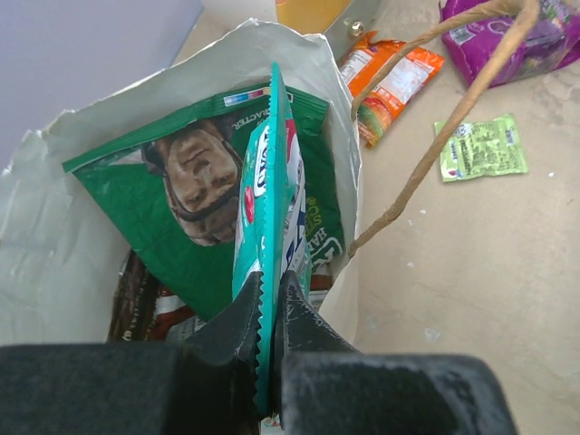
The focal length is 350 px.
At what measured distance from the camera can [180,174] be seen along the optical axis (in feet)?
0.897

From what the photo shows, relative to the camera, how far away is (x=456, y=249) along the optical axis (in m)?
0.434

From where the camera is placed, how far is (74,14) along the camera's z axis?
458 millimetres

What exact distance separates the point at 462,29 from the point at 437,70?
0.057m

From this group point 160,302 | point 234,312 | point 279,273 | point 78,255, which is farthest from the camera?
point 160,302

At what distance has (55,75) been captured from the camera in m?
0.459

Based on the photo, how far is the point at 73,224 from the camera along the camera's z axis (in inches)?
10.49

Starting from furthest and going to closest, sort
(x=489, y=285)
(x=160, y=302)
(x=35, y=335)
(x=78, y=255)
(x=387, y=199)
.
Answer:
1. (x=387, y=199)
2. (x=489, y=285)
3. (x=160, y=302)
4. (x=78, y=255)
5. (x=35, y=335)

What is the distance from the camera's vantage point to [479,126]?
461mm

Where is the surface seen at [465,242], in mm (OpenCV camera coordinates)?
(212, 27, 435)

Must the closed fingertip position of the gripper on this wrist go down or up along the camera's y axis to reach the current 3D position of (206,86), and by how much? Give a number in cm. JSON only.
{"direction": "up", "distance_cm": 11.5}

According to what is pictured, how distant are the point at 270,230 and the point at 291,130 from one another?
0.054 m

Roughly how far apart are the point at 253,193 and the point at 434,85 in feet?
1.527

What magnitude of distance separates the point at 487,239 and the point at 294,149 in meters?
0.372

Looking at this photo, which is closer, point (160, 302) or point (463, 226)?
point (160, 302)

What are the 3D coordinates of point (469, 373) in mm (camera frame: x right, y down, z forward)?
(16, 14, 32)

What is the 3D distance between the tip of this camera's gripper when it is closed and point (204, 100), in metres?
0.159

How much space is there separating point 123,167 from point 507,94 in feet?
1.628

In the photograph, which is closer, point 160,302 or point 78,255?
point 78,255

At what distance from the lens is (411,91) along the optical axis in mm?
489

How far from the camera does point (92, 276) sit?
293 mm

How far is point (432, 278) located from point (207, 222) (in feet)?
0.924

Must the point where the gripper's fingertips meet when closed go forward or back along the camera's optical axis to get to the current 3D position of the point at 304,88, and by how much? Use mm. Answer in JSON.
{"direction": "forward", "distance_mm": 100}

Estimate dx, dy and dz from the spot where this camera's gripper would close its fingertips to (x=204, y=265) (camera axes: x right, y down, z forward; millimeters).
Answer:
(-74, 15, 171)

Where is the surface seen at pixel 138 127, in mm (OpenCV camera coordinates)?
(-105, -63, 236)

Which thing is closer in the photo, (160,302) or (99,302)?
(99,302)

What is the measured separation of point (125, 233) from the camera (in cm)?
26.9
